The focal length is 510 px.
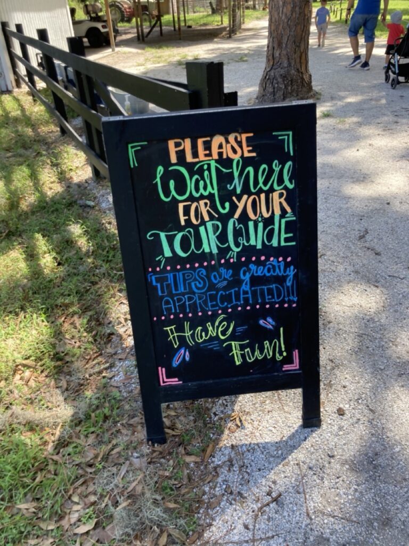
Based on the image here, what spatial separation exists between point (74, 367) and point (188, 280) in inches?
51.3

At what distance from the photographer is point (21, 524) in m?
2.14

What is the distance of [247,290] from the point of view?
7.33 ft

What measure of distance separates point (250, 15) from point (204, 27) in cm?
633

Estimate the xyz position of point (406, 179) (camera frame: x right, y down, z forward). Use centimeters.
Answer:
(195, -90, 498)

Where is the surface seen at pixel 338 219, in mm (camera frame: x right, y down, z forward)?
(1167, -460, 4465)

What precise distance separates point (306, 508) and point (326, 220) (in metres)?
2.86

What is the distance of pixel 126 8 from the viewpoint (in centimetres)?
3047

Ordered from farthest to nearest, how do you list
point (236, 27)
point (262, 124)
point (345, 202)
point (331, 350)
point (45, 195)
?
1. point (236, 27)
2. point (45, 195)
3. point (345, 202)
4. point (331, 350)
5. point (262, 124)

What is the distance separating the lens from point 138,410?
2.70 m

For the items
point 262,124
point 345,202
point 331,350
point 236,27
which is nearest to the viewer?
point 262,124

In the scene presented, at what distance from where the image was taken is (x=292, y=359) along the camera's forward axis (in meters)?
2.35

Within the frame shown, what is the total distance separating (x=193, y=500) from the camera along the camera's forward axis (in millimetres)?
2172

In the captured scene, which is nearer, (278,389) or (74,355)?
(278,389)

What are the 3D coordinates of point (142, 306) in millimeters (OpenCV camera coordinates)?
(-263, 145, 2199)

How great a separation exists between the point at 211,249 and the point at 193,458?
3.22 feet

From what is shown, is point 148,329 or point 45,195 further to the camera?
point 45,195

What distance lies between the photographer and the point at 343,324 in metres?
3.15

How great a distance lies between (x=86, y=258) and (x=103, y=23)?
1763 cm

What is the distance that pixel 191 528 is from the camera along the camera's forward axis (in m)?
2.06

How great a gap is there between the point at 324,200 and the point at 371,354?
2263mm

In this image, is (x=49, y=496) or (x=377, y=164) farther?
(x=377, y=164)

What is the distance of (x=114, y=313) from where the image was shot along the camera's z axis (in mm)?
3604
